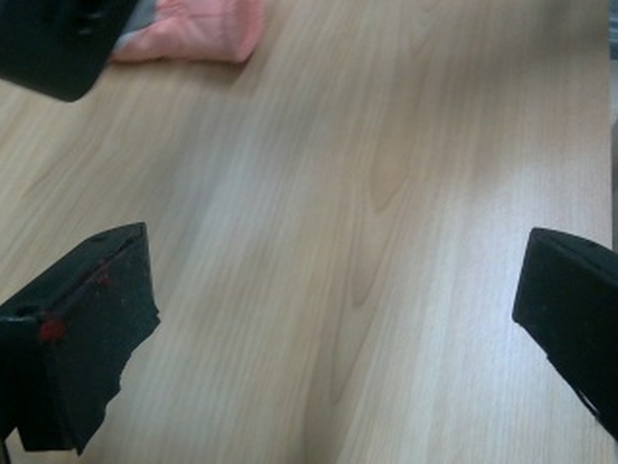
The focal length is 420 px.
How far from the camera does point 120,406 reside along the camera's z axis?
0.685 ft

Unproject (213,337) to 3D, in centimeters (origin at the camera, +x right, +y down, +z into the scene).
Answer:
(-5.1, 5.6, 22.2)

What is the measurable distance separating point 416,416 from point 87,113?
11.37 inches

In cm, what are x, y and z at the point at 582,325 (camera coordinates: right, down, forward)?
(4.9, 1.7, 7.7)

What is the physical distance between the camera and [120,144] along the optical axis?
0.28 meters

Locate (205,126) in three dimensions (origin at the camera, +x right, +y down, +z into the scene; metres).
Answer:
(-0.071, -0.072, 0.284)

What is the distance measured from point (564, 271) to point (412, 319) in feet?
0.48

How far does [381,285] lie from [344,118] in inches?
4.57

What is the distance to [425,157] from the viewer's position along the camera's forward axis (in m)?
0.26

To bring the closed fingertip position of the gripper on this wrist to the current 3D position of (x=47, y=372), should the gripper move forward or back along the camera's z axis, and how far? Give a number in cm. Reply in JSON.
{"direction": "back", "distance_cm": 5.9}

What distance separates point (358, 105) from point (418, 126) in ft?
0.14

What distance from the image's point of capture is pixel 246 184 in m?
0.26

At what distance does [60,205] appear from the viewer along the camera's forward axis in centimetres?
26.3

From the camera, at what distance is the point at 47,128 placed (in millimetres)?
292

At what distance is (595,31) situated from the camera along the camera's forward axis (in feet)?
0.98

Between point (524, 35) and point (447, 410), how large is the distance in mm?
261

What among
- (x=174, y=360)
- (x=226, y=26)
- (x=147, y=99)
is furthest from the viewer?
(x=147, y=99)

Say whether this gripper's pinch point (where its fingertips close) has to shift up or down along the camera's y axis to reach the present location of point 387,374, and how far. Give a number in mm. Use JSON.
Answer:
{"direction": "down", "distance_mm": 63}

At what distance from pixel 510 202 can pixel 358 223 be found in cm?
8.9

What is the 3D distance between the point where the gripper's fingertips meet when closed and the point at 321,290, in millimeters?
119

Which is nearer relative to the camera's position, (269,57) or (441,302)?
(441,302)

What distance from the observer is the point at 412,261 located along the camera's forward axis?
0.769 feet

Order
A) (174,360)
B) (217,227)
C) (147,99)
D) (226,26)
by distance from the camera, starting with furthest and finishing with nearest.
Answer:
(147,99)
(226,26)
(217,227)
(174,360)

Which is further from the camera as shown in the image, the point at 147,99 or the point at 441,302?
the point at 147,99

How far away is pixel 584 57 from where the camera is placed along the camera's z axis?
290 millimetres

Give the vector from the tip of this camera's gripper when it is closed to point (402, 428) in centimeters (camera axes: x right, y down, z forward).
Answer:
(3.8, 8.5, 8.5)

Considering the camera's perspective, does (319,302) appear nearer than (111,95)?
Yes
